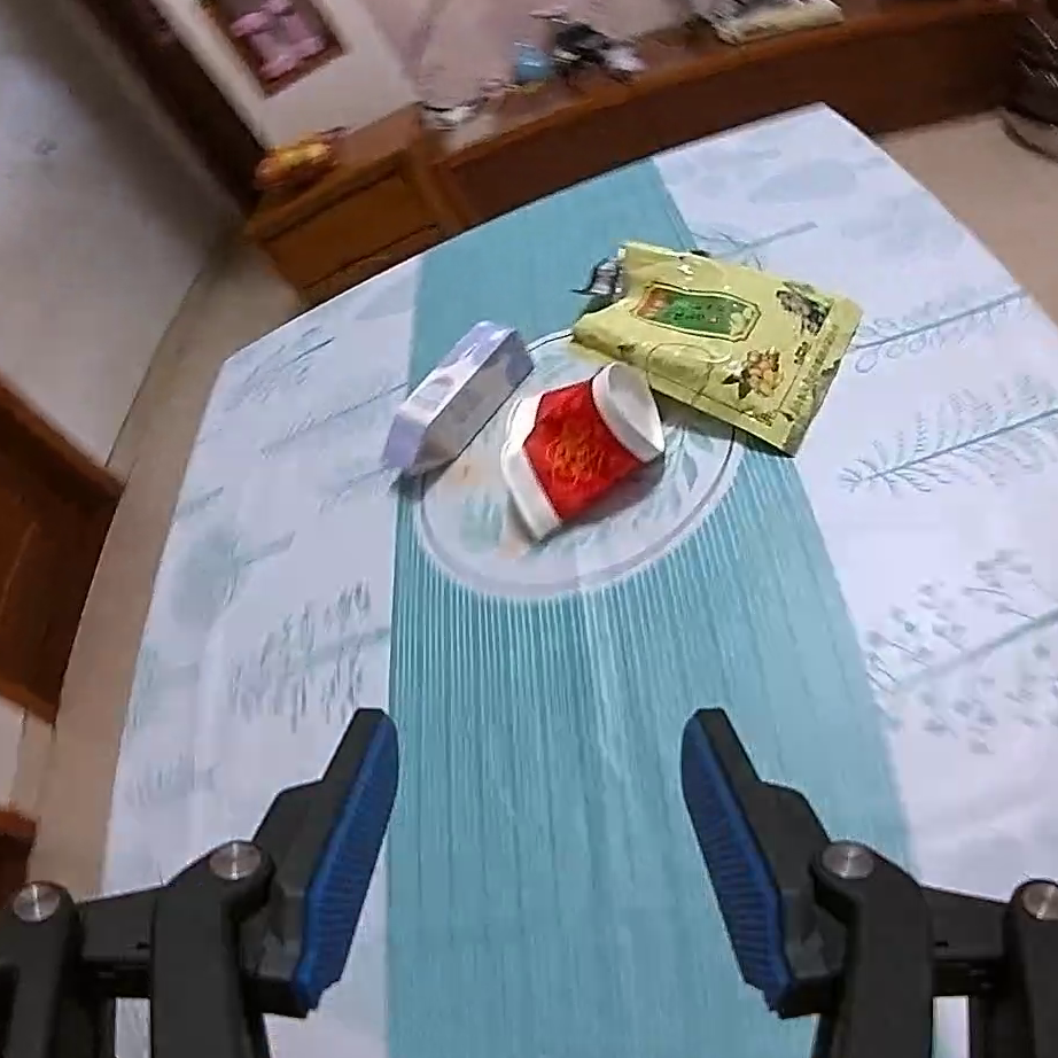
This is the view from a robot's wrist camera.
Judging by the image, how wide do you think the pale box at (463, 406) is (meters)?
Around 0.048 meters
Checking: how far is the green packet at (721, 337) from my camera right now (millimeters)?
Around 353 millimeters
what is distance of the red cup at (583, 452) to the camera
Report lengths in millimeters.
Around 350 millimeters
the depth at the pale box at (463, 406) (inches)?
Around 16.4 inches
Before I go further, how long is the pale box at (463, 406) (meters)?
Around 0.116 meters
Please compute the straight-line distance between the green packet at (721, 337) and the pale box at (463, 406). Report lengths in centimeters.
Around 15.9 centimeters
